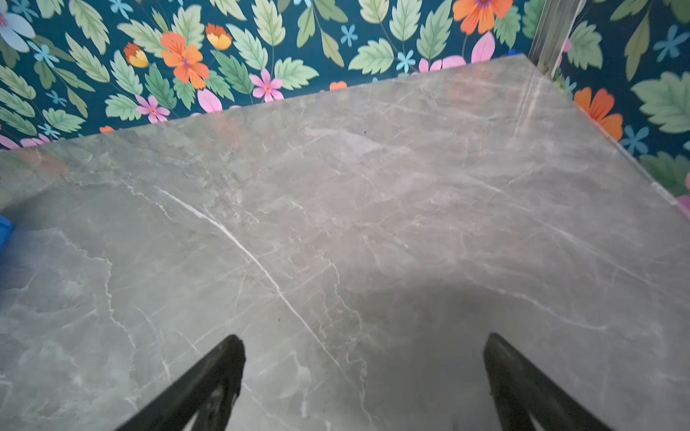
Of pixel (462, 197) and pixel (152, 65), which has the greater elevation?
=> pixel (152, 65)
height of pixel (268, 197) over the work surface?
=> 0.0 cm
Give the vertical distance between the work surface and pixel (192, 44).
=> 9.1 cm
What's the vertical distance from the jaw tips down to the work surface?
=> 8.1 cm
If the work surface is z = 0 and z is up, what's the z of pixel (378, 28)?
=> 6.4 cm
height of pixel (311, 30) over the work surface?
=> 7.7 cm
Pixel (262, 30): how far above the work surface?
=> 8.9 cm
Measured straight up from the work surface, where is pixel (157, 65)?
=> 7.4 cm
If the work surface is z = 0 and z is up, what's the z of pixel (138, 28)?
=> 12.3 cm
